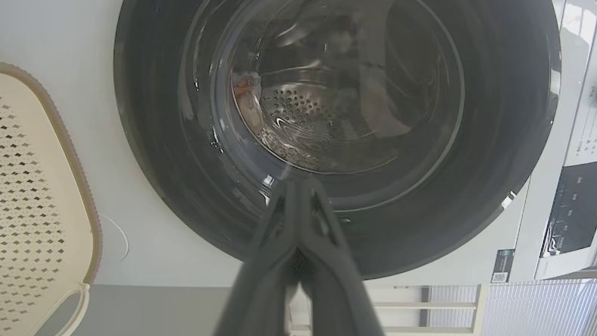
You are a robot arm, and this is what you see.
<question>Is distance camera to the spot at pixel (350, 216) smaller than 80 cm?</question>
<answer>yes</answer>
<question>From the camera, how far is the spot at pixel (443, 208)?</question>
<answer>I'd say 43.9 cm.</answer>
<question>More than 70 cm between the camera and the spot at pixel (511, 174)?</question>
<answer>no</answer>
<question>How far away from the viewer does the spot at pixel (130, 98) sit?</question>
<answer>Depth: 39.1 cm.</answer>
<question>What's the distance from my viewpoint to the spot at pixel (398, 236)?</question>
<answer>It's 46.3 cm away.</answer>
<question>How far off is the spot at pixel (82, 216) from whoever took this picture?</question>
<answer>About 47.5 cm from the camera.</answer>
